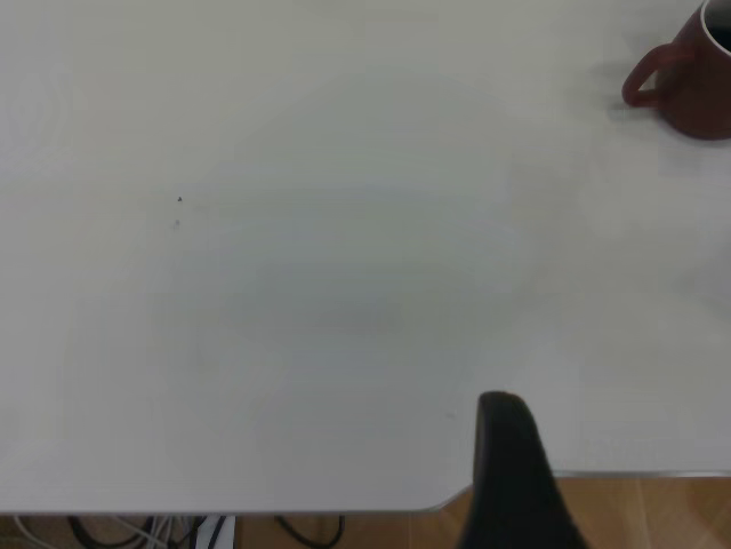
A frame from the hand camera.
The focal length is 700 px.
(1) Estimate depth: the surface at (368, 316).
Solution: It's about 50.7 cm away.
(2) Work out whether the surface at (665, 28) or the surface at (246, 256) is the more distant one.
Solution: The surface at (665, 28) sits farther back.
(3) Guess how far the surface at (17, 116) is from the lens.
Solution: Looks like 58.0 cm.
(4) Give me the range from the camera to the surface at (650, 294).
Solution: Around 51.5 cm.
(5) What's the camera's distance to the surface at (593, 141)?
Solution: Close to 57.3 cm.
